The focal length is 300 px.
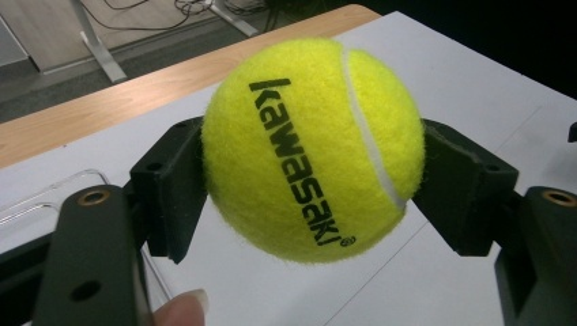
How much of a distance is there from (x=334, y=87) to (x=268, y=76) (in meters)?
0.018

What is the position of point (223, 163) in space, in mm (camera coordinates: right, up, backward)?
(-19, 0, -86)

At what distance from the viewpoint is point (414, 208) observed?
0.975 feet

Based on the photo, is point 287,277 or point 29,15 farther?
point 29,15

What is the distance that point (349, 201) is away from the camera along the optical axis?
0.080m

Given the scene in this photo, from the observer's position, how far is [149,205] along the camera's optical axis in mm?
77

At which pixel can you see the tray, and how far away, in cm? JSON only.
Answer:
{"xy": [48, 197], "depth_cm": 27.2}

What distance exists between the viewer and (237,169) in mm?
83

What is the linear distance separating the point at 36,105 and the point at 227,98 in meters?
1.771

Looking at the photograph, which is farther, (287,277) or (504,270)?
(287,277)

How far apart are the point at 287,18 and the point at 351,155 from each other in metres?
2.337

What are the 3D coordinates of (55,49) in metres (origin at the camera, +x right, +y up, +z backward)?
(-1.326, 0.647, -1.663)

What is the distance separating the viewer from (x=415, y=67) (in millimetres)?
469

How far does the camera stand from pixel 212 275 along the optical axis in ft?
0.782

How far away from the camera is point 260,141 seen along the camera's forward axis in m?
0.079

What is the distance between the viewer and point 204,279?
236 millimetres

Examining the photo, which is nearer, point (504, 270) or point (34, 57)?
point (504, 270)

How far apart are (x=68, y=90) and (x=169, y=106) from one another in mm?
1491
